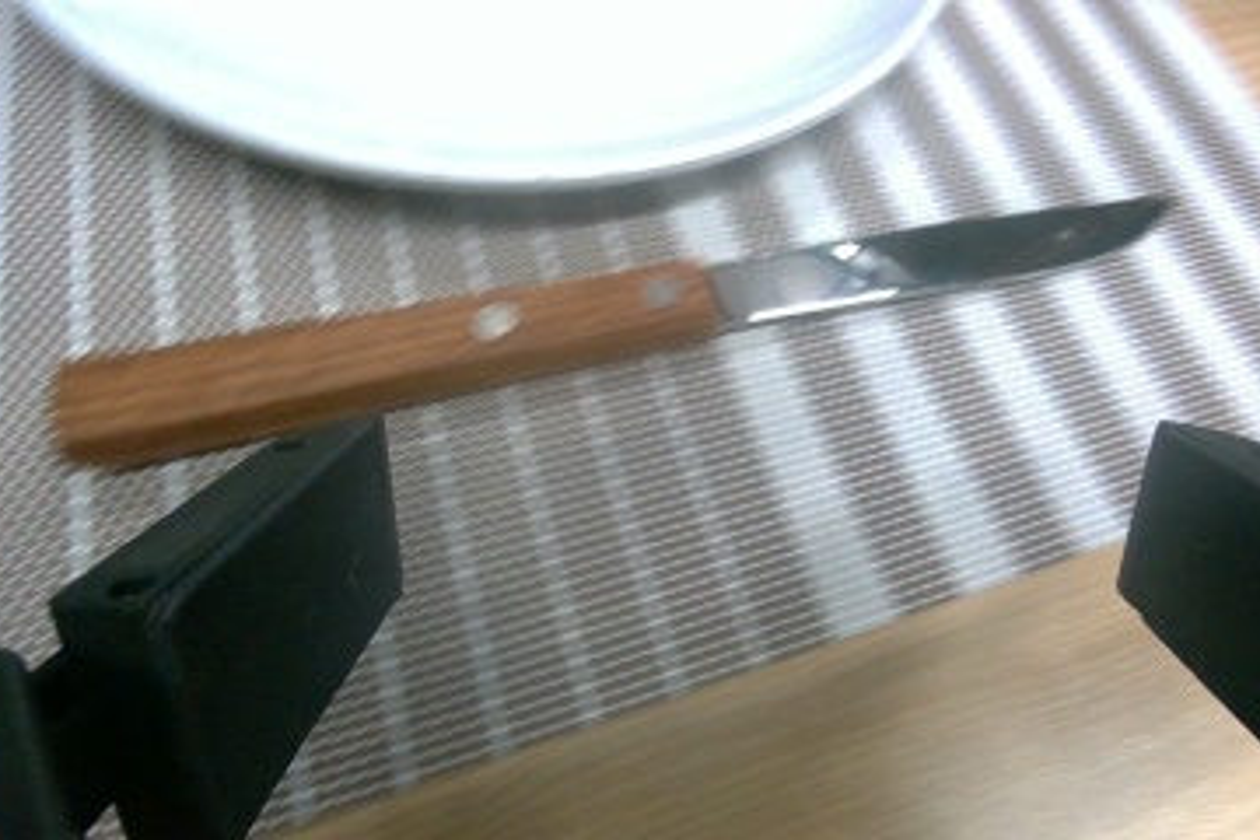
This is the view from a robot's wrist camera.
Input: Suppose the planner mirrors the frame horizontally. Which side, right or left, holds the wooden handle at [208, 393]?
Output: right
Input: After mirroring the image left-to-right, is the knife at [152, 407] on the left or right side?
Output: right
